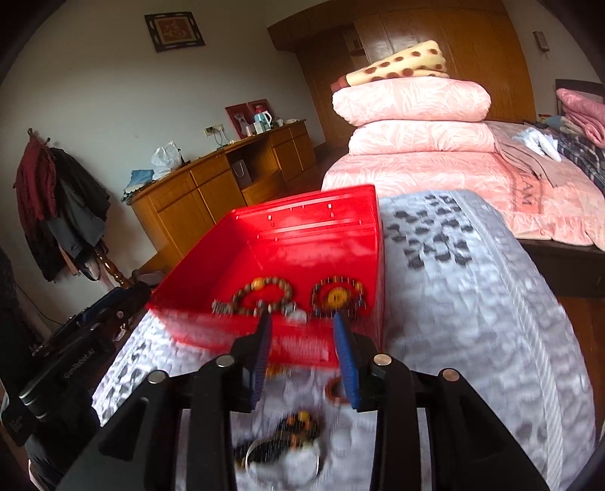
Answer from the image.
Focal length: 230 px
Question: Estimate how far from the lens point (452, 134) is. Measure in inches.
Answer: 25.1 in.

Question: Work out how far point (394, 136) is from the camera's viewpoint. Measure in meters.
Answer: 0.757 m.

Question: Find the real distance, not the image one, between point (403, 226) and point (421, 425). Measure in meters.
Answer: 0.262 m.

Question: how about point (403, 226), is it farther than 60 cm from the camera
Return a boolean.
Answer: False

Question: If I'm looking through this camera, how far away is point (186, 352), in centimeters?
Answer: 23.1 cm.

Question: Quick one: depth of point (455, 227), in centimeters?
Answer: 26.7 cm.

